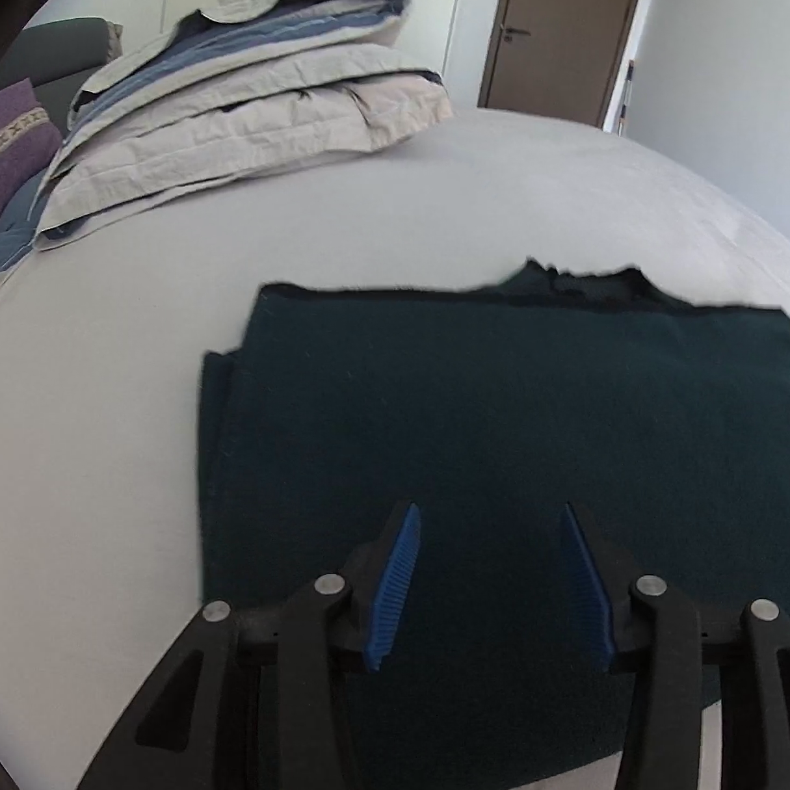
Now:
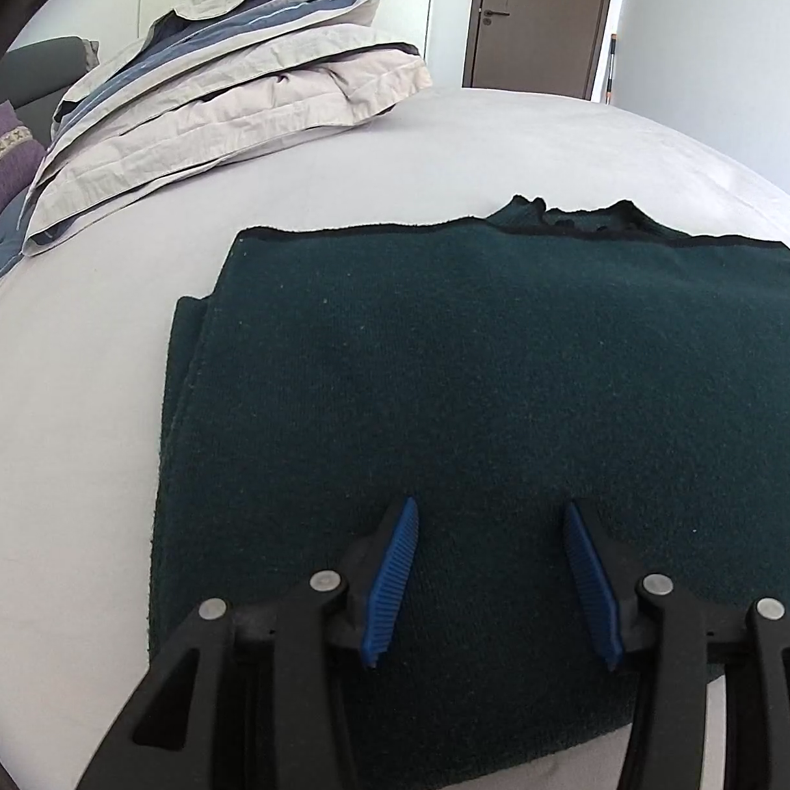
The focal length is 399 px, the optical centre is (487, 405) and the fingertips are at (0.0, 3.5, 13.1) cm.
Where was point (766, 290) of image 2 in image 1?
[758, 368]
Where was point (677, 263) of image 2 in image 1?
[676, 336]
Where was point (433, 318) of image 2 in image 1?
[449, 393]
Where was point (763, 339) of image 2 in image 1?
[748, 422]
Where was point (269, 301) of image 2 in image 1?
[294, 366]
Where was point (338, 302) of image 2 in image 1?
[361, 375]
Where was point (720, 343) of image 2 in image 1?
[707, 427]
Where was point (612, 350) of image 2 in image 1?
[608, 435]
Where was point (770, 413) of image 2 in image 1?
[746, 492]
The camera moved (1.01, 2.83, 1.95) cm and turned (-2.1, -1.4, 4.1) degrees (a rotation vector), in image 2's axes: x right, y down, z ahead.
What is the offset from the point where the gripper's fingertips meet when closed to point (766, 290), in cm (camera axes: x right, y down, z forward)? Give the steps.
In image 1: (758, 368)
Lens distortion: too large to triangulate
Estimated depth ≈ 21.9 cm
Right of the camera ≈ 19.4 cm
Down from the camera ≈ -8.0 cm
From the fingertips = (right, down, depth) − fingertips = (19.4, -8.0, 21.9) − (0.0, 3.5, 13.1) = (19.4, -11.5, 8.8) cm
Is that point where the fingertips would close? no
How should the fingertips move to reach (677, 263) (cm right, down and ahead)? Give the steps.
In image 1: (676, 336)
Lens distortion: too large to triangulate
Estimated depth ≈ 23.1 cm
Right of the camera ≈ 12.6 cm
Down from the camera ≈ -9.5 cm
From the fingertips = (right, down, depth) − fingertips = (12.6, -9.5, 23.1) − (0.0, 3.5, 13.1) = (12.6, -13.0, 10.0) cm
Is that point where the fingertips would close? no
